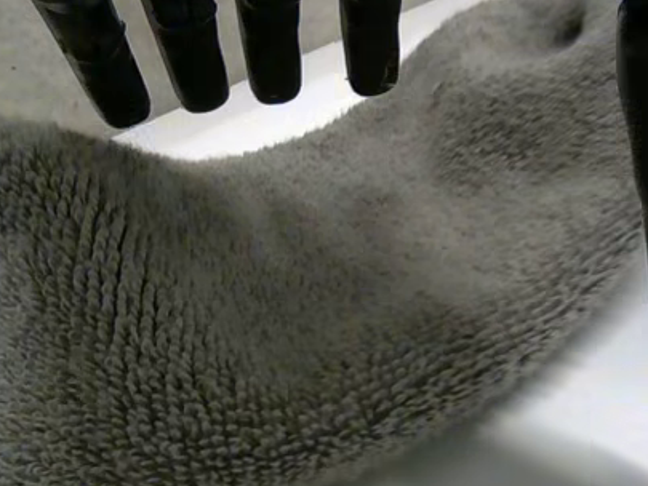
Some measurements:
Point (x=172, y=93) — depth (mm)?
675
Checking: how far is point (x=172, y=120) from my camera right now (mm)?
644
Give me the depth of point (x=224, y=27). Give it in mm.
690
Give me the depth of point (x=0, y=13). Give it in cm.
58.8
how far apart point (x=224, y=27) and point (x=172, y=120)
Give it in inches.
4.9
